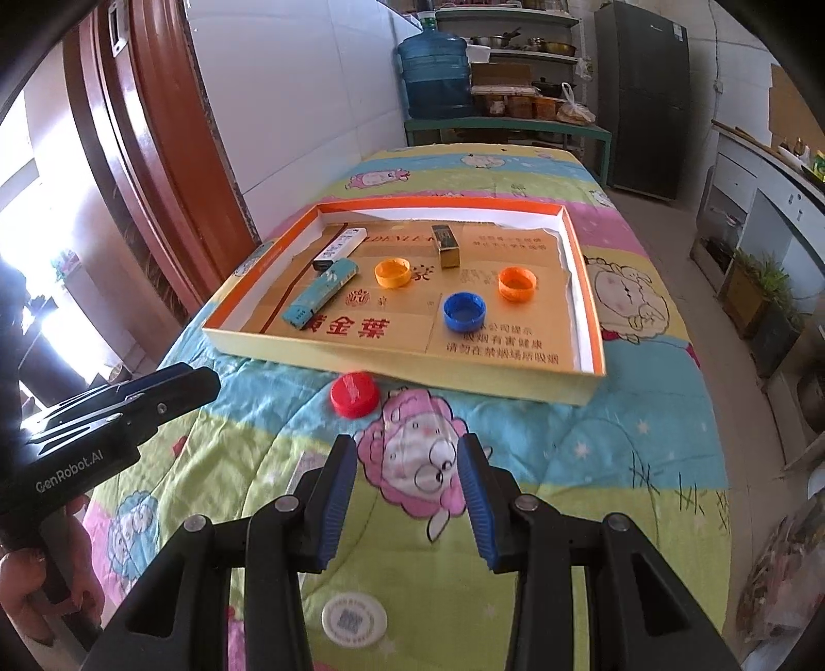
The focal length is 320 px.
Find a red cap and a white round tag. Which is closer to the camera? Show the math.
Red cap: pixel (355, 394), depth ~ 19.2 cm
White round tag: pixel (353, 618), depth ~ 10.9 cm
Comparison: 10.9 < 19.2
Closer to the camera: white round tag
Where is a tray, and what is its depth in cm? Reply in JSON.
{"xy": [402, 369], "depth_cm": 19.2}
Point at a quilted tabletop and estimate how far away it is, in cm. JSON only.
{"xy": [593, 444], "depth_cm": 15.9}
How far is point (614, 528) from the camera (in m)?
0.061
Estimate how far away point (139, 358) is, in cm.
110.0
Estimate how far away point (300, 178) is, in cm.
46.5
